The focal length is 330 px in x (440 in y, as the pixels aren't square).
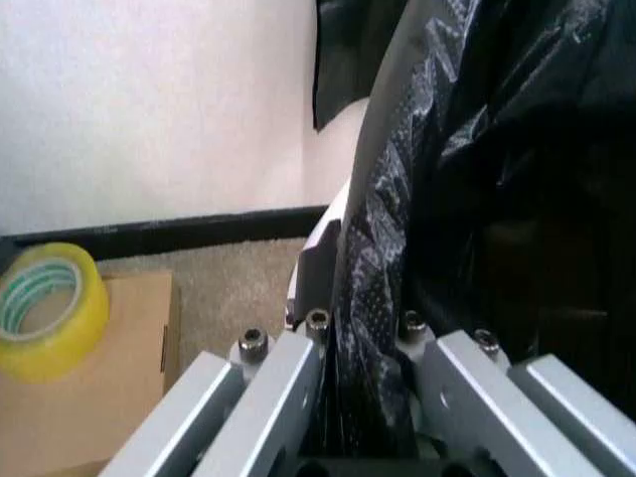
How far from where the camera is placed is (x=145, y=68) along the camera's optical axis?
38.4 cm

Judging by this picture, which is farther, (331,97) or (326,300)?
(331,97)

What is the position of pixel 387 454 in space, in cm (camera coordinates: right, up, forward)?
(1.8, -4.1, 8.3)

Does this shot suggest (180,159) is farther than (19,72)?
Yes

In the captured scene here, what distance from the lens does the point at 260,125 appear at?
46.5 cm

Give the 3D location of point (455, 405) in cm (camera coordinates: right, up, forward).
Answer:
(3.3, -3.0, 7.6)

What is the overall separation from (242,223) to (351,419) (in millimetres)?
491

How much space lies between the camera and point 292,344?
0.084 m

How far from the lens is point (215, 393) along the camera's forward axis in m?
0.075

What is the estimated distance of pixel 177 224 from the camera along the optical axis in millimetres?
527

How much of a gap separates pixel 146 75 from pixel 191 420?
40.9 cm

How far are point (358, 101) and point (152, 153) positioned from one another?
29.9 cm

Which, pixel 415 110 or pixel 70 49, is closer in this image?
pixel 415 110

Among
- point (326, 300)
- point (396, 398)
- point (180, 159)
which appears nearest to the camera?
point (396, 398)

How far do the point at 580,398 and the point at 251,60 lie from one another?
41.5cm

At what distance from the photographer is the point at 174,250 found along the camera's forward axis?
549mm

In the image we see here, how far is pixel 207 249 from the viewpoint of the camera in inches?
22.08

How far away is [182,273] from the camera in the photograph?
1.744 feet

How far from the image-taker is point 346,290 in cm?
8.9

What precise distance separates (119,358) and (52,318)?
0.098 m

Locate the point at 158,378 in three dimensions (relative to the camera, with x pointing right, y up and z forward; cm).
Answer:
(-19.1, -12.6, 38.6)

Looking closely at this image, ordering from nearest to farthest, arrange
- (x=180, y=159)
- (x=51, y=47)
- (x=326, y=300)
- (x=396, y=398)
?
(x=396, y=398)
(x=326, y=300)
(x=51, y=47)
(x=180, y=159)

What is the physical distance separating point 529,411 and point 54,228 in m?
0.605
